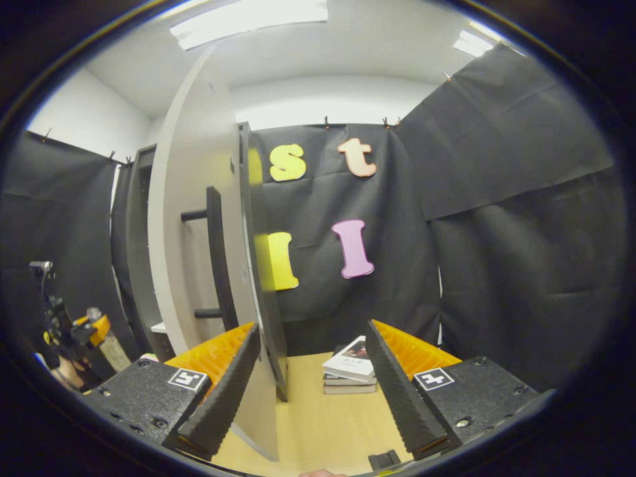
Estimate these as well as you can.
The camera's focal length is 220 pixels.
### depth of the point at <291, 139>
In meters, please.
Maybe 1.051 meters.

### Ranking the point at <468, 153> and the point at <413, 329> by distance from the camera, which comes out farther?
It's the point at <413, 329>.

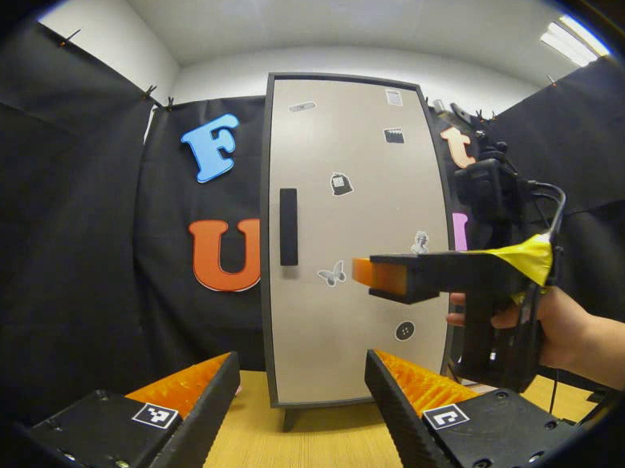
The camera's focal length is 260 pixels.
### depth of the point at <399, 388>
In meters, please.
Maybe 0.096 meters.

### Ranking the point at <346, 54> and the point at <139, 404> by distance from the camera, which comes out farther?
It's the point at <346, 54>.

